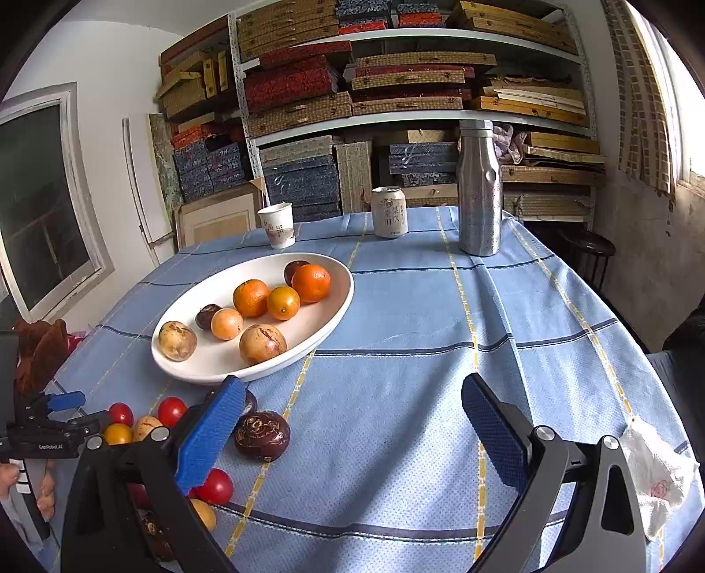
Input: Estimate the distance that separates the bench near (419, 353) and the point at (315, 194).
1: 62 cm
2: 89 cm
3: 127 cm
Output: 3: 127 cm
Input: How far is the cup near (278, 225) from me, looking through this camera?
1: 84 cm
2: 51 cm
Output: 2: 51 cm
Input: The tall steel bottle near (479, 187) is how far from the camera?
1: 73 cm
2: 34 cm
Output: 2: 34 cm
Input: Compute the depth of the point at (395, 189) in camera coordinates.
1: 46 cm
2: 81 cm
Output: 1: 46 cm
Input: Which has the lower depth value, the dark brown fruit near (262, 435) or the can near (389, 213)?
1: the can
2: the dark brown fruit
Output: 2: the dark brown fruit
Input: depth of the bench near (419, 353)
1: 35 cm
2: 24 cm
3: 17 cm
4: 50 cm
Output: 2: 24 cm
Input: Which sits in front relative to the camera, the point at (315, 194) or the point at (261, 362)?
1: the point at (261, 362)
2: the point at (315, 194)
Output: 1: the point at (261, 362)
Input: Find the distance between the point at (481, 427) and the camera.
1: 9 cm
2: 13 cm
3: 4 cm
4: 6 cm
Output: 1: 9 cm
